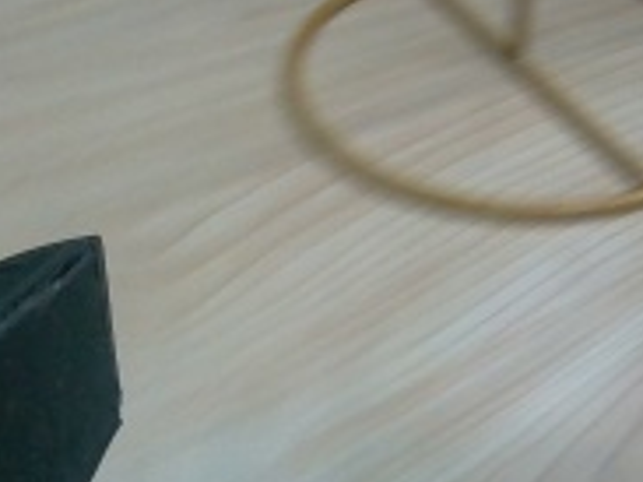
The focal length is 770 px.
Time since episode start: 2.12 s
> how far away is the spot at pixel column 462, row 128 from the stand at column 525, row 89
Approx. 3.2 cm
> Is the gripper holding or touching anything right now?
No, nothing appears to be held or touched by the dark finger at the lower left.
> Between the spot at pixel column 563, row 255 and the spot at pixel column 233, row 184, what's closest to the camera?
The spot at pixel column 563, row 255
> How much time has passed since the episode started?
2.12 s have passed since the episode started.
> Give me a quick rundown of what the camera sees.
A gold-coloured round frame with a bar across it sits at the top right, cut off by the image edge. A dark, angular piece, likely a gripper finger, pokes in at the lower left. The rest is a pale, streaky wood-grain surface, and the view is a bit blurry.
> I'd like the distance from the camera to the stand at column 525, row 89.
Approx. 25.8 cm
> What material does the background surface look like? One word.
Wood
